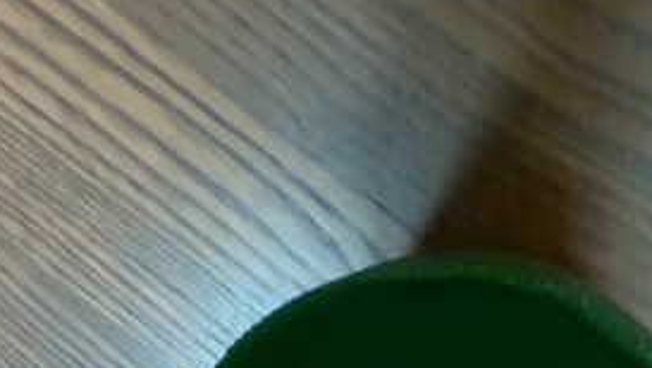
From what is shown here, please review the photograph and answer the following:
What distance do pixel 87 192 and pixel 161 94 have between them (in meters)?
0.03

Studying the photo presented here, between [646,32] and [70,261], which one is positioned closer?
[646,32]

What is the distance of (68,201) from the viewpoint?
199 mm

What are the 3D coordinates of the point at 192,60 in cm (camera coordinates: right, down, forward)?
(-2.9, -2.7, 17.5)

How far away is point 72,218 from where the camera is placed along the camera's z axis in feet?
0.66

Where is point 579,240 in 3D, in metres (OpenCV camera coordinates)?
(0.053, 0.012, 0.157)

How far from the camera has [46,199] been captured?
20.1 centimetres

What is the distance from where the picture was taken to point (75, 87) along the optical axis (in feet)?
0.61

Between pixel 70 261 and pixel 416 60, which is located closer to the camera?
pixel 416 60

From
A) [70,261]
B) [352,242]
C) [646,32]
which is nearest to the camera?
[646,32]

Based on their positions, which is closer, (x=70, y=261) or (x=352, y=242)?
(x=352, y=242)

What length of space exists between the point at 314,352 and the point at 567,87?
3.54 inches

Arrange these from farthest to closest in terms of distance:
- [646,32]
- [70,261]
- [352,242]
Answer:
1. [70,261]
2. [352,242]
3. [646,32]

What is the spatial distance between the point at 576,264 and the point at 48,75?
0.13m

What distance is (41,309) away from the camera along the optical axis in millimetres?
213

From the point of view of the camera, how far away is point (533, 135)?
0.505 ft

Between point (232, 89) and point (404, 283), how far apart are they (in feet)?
0.33

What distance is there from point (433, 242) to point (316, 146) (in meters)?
0.03

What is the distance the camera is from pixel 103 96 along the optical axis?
0.19 meters

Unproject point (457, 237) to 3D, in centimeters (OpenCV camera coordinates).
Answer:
(2.9, 1.2, 16.6)

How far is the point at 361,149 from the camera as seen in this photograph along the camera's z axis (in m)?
0.17

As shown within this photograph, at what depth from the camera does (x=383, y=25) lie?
0.518 feet

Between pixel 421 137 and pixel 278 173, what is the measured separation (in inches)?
1.35
